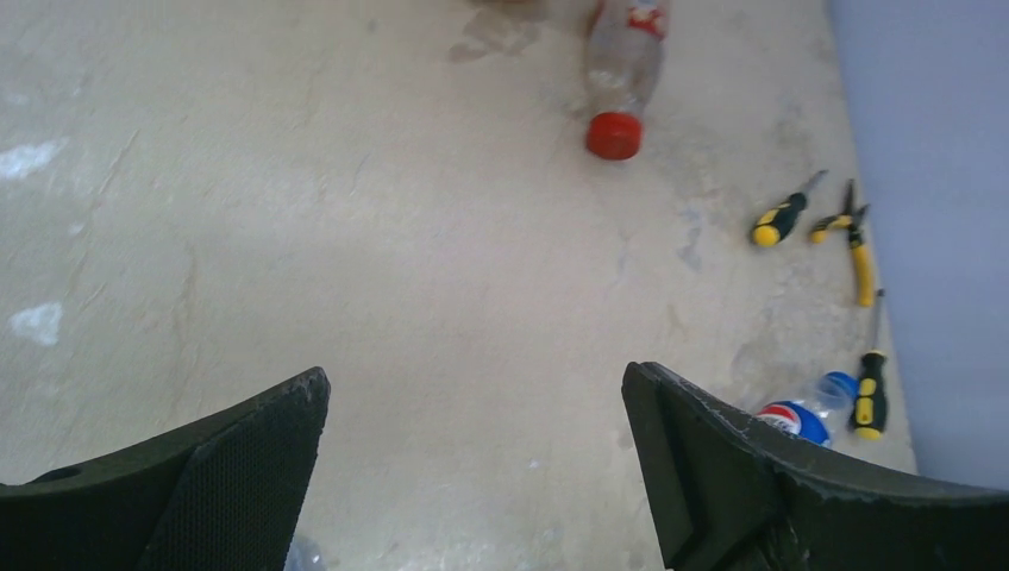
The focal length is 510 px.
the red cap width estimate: 1.5 in
